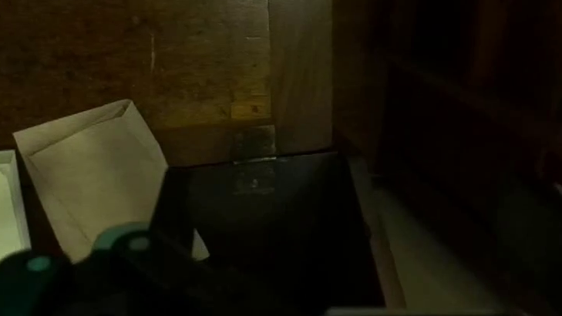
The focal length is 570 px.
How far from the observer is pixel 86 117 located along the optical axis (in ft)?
1.537

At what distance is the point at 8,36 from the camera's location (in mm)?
431

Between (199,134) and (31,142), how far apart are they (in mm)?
143

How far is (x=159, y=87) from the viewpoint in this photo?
0.483 metres

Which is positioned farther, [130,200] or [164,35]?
[130,200]

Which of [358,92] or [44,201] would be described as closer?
[44,201]

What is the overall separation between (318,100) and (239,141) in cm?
8.4

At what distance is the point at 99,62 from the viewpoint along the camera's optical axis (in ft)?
1.507

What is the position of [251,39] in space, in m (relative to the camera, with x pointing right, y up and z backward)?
(-0.026, 0.105, -0.495)

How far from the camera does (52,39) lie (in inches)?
17.41

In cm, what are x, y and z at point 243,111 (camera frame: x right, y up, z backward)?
(-3.4, 4.3, -51.4)

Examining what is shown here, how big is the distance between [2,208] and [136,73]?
0.501 feet

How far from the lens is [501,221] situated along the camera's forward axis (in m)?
0.165

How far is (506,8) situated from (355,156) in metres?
0.621

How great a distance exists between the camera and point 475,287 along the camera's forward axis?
118.1cm

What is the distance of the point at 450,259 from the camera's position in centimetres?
126.6

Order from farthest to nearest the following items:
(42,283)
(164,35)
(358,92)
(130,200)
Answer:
(358,92)
(130,200)
(164,35)
(42,283)

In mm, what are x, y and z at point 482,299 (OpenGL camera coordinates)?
(388, -273, -1151)

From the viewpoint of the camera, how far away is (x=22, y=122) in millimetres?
456

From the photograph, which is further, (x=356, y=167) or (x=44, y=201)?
(x=356, y=167)

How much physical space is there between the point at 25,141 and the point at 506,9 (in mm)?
853

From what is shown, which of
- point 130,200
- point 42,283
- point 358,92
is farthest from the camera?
point 358,92
